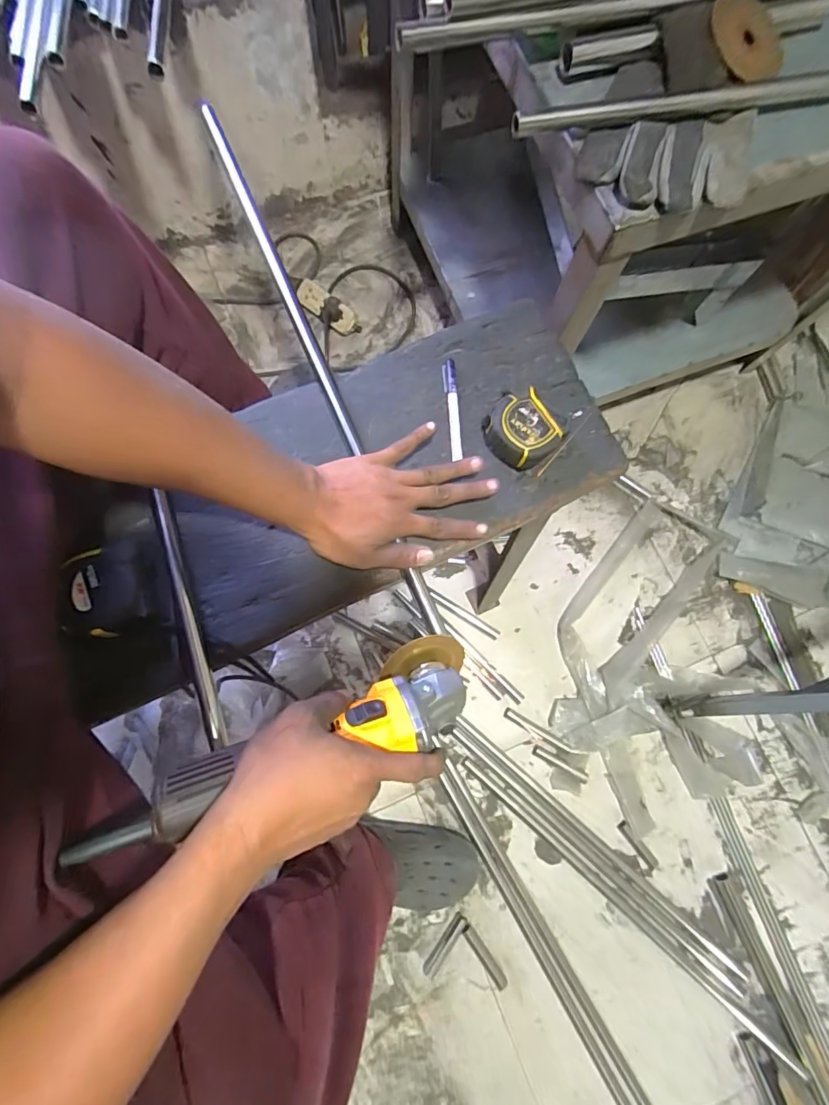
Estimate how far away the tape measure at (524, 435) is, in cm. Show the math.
Edge pixels: (503, 396), (549, 458)
True size ≈ 8.5 cm
Size in pixels = √((549 - 503)² + (458 - 396)²) = 77 px
Focal length ≈ 490 px
Distance from the camera = focal length · true size / size in pixels = 490 · 8.5 / 77 = 54.1 cm
